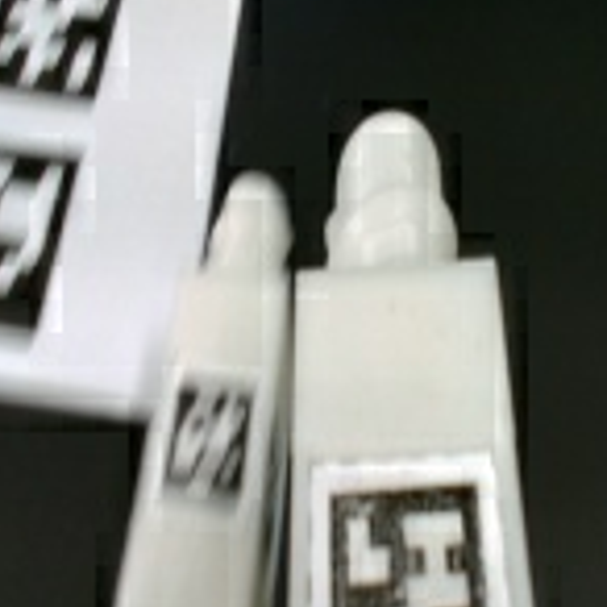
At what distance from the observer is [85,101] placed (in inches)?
9.79

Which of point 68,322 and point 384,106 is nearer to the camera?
point 68,322

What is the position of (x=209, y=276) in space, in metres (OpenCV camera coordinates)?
(-0.025, -0.004, 0.181)

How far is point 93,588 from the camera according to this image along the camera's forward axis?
0.606 feet

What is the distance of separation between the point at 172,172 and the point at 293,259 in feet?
0.16

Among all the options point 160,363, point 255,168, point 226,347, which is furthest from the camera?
point 255,168

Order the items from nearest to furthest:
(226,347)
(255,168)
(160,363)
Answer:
(226,347) < (160,363) < (255,168)

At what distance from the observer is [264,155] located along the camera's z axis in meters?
0.24

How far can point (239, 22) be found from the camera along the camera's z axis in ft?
0.86

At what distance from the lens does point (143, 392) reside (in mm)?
205

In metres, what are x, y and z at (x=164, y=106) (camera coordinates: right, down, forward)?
(-0.050, -0.040, 0.246)

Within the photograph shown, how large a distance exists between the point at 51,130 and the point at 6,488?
0.08 m

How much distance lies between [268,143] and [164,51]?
4.8 cm

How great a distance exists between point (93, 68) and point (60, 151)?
2.4cm

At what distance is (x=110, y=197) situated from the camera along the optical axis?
0.23 meters

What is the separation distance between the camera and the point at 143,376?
20.7cm

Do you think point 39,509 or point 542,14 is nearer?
point 39,509

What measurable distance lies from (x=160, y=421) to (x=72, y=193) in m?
0.09

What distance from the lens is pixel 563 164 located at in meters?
0.23

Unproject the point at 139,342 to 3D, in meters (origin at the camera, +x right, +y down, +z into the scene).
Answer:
(-0.051, 0.007, 0.212)

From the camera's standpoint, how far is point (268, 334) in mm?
174

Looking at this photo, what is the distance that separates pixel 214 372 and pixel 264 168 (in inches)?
2.88

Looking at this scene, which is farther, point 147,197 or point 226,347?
point 147,197
